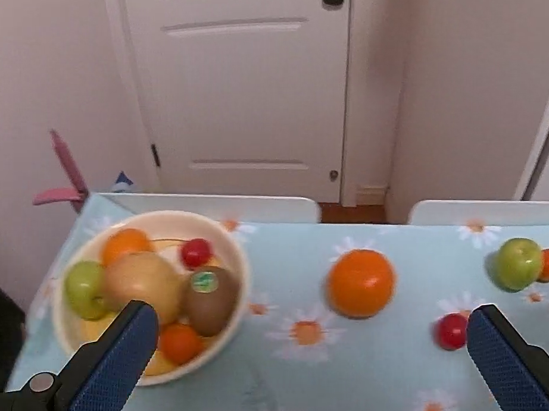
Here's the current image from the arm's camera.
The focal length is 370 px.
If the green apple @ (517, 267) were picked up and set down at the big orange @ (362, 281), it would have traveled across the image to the left.
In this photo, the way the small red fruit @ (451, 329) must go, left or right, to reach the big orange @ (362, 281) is left.
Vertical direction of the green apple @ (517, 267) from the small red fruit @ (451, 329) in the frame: up
